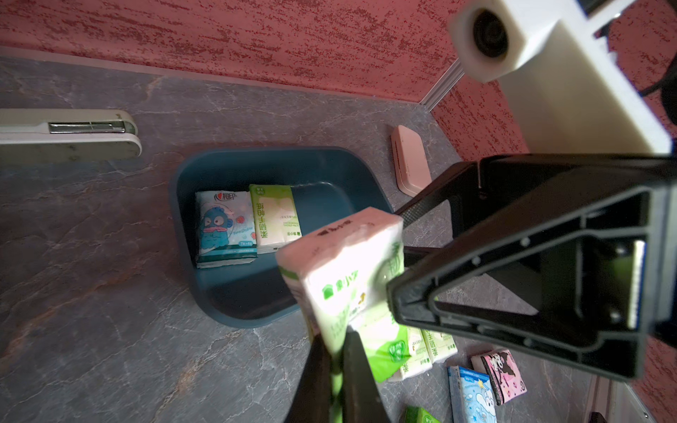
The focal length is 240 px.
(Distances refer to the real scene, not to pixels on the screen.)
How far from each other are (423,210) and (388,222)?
0.164 ft

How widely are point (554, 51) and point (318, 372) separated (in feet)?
0.44

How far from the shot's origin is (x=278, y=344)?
0.793 ft

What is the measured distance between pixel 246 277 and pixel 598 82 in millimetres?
278

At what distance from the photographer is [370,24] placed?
1.495ft

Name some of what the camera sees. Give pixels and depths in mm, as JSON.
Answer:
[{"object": "storage box", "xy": [322, 172], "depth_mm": 354}, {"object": "green-and-white packet", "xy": [344, 278], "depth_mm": 83}]

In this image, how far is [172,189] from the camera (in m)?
0.20

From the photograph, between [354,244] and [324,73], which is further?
[324,73]

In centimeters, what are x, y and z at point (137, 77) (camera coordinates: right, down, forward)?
(-25.4, -15.9, 30.4)

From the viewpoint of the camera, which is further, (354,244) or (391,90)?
(391,90)

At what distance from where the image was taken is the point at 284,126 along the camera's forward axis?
1.287 ft

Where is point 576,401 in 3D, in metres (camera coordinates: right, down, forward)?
(0.433, 0.323, 0.427)

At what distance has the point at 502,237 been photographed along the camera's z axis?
0.08 meters

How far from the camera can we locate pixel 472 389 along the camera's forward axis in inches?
11.71

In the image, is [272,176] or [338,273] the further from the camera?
[272,176]

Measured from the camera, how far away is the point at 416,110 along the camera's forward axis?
0.67 m

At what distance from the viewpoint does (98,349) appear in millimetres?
182

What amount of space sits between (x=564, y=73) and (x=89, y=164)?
36.2 centimetres
